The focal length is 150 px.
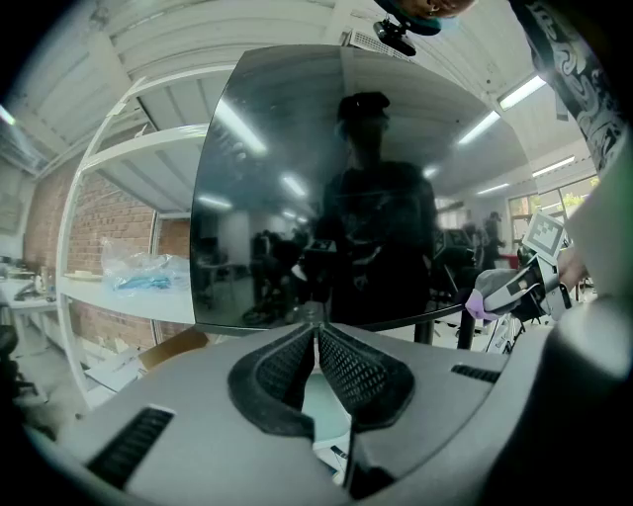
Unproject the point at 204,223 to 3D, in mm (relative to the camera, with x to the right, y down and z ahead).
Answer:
(-167, -39, 189)

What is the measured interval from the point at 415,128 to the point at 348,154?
0.17m

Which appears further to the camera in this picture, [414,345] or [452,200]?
[452,200]

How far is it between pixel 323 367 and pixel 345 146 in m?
0.27

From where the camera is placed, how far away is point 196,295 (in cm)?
18.3

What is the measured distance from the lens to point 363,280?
0.19m

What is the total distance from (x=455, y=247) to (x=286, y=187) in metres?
0.28

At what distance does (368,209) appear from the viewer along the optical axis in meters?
0.19

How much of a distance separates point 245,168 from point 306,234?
13.8cm

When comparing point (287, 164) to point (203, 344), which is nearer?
point (287, 164)

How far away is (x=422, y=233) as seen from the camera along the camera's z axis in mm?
193

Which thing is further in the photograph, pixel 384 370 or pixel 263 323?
pixel 263 323

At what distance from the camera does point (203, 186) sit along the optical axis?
190 millimetres

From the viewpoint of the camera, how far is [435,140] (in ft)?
0.67

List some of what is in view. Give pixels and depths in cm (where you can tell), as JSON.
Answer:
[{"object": "screen", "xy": [346, 179], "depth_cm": 19.5}, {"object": "plastic bag", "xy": [143, 277]}]

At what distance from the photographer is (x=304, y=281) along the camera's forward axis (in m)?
0.19

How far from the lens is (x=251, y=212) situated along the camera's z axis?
19.4 centimetres

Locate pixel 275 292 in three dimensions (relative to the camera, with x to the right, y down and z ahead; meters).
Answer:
(-0.055, 0.057, 0.192)
